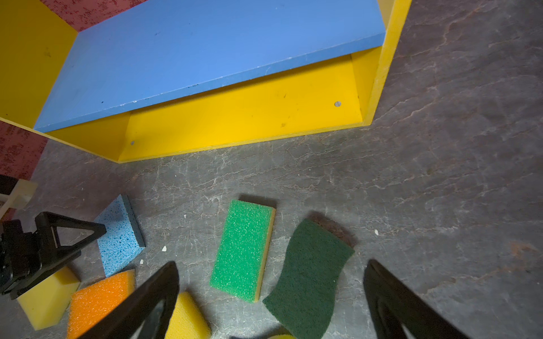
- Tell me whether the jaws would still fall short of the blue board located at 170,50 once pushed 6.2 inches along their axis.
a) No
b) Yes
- b)
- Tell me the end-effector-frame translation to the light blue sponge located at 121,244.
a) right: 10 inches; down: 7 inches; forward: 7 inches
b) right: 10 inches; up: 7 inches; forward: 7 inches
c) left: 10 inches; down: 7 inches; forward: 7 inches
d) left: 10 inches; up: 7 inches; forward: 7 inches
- c)
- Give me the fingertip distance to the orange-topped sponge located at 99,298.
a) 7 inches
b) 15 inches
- b)
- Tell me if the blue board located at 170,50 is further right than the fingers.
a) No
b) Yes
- a)
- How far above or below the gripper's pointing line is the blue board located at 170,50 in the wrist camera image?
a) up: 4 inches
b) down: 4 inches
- a)
